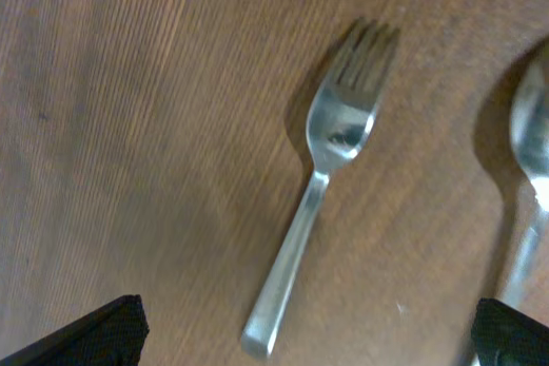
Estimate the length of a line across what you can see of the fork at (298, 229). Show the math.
Physical size ≈ 18.8 cm
Opposite edges: (252, 354), (375, 25)
Apparent size = sqrt((375 - 252)^2 + (354 - 25)^2) = 351 px
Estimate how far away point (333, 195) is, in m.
0.170
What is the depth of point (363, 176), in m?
0.164
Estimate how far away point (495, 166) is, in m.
0.149
